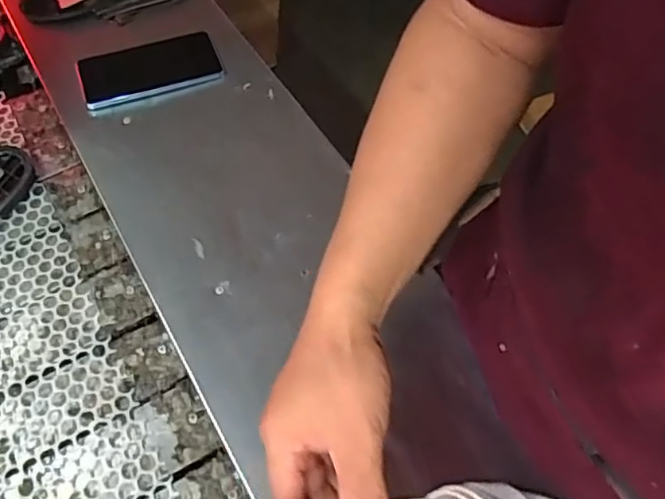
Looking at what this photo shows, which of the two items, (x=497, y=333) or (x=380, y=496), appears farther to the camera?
(x=497, y=333)

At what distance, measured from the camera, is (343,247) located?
1.207ft

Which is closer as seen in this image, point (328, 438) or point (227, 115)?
point (328, 438)

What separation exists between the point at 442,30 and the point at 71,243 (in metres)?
0.399

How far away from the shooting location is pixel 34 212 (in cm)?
56.6

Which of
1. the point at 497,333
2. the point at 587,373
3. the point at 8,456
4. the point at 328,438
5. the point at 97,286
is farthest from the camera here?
the point at 97,286

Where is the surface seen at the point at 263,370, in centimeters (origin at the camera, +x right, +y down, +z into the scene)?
(-6.0, 9.9, 49.5)

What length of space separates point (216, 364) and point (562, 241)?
0.943 ft

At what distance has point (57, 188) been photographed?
583 millimetres

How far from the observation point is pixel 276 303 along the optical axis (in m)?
0.529

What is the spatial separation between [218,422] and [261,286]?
12.5 centimetres

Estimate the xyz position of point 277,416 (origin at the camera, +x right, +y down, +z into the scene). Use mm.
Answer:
(-34, 96, 351)

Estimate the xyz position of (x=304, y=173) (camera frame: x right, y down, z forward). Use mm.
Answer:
(-31, -80, 607)

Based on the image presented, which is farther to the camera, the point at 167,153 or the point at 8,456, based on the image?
the point at 167,153

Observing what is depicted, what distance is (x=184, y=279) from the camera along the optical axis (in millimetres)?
527

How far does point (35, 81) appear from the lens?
25.67 inches

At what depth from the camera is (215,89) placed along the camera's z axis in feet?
2.111

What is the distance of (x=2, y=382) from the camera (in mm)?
484

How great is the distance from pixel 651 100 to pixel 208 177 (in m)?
0.425

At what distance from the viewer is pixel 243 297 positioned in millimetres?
529

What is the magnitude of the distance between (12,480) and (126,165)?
0.304m

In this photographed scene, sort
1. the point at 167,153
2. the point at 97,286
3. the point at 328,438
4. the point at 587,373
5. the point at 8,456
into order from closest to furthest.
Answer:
the point at 587,373 → the point at 328,438 → the point at 8,456 → the point at 97,286 → the point at 167,153

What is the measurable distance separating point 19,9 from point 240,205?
0.383 meters
